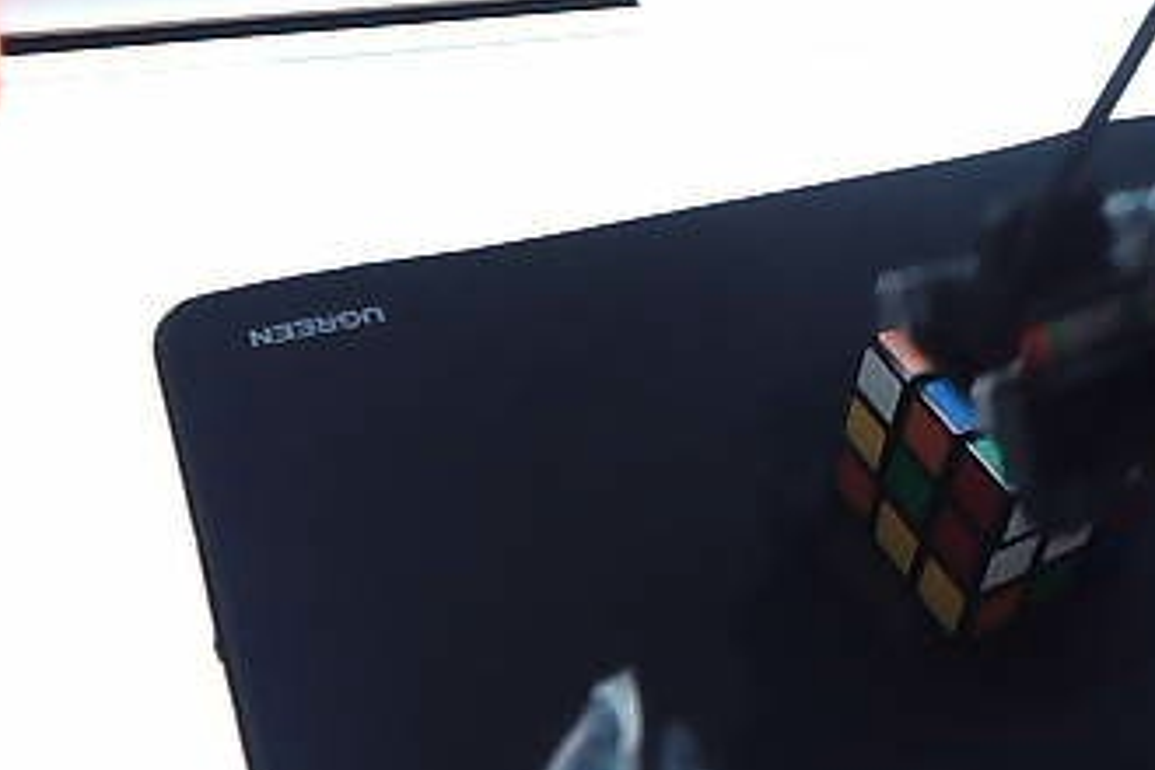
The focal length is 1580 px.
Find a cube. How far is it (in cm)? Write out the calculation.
Location: (922, 477)
Endpoints: (852, 396), (1034, 600)
Size in pixels = sqrt((1034 - 852)^2 + (600 - 396)^2) = 273 px
Physical size: about 6.6 cm
Depth = focal length * physical size / size in pixels = 1580 * 6.6 / 273 = 38.2 cm
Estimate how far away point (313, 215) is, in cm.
47.9
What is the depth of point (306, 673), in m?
0.359
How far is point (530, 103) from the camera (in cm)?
53.7
